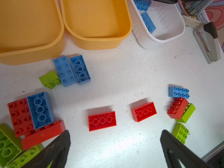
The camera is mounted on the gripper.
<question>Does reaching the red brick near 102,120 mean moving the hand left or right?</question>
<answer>left</answer>
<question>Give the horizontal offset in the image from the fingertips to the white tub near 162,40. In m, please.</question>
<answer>0.133 metres to the right</answer>
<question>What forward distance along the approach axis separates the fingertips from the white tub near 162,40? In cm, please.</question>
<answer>~22.0 centimetres</answer>
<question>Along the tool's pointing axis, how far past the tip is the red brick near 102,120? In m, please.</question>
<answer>~0.101 metres</answer>
